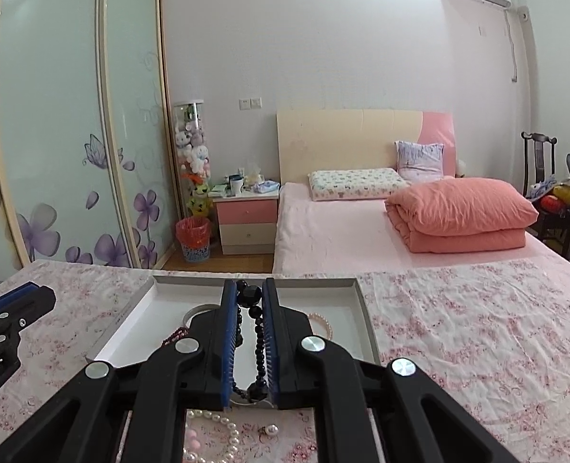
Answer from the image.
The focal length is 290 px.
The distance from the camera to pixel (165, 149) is 212.1 cm.
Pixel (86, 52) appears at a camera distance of 106.1 cm.
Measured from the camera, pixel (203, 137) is 205.5 cm away.
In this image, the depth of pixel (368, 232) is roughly 138.1 cm.
